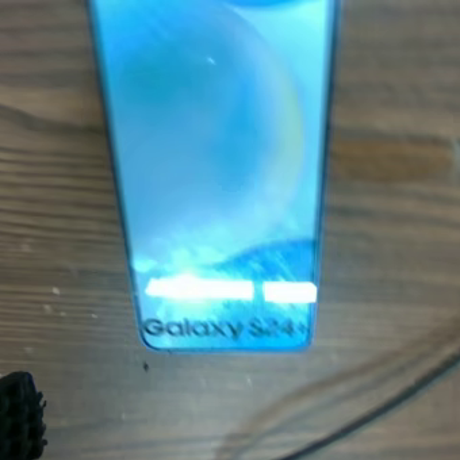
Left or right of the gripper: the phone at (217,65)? Left
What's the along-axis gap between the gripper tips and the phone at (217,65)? Around 78 millimetres
